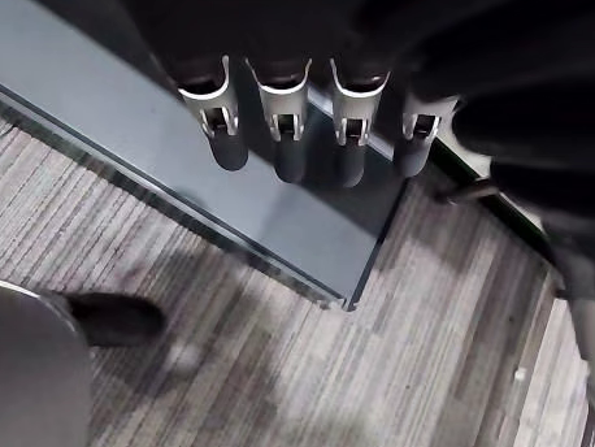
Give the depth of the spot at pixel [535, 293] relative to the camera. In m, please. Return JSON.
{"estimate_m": 0.876}

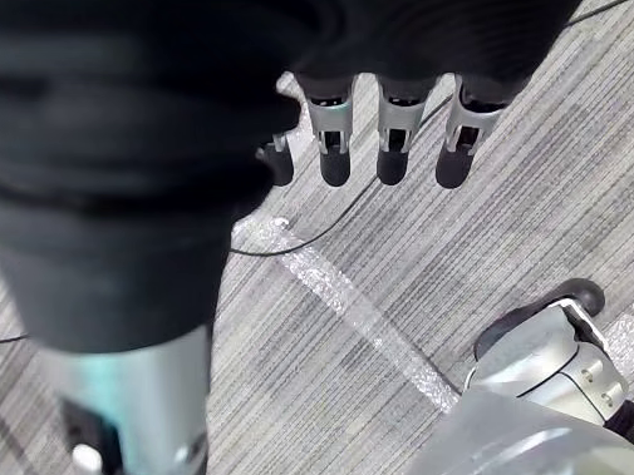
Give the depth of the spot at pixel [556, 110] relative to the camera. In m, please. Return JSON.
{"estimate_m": 0.552}

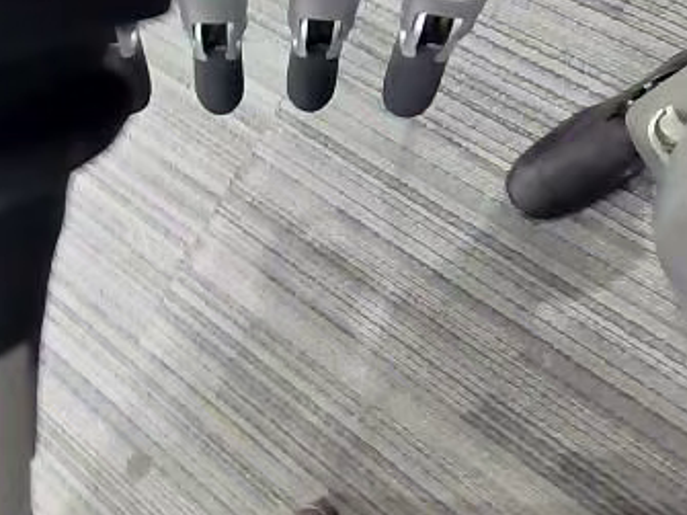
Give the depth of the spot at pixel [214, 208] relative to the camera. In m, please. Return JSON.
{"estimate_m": 0.634}

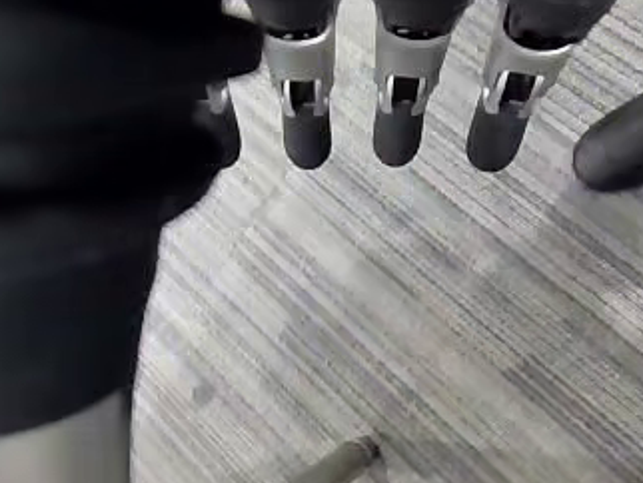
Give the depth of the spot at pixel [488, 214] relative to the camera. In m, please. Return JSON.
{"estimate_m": 0.589}

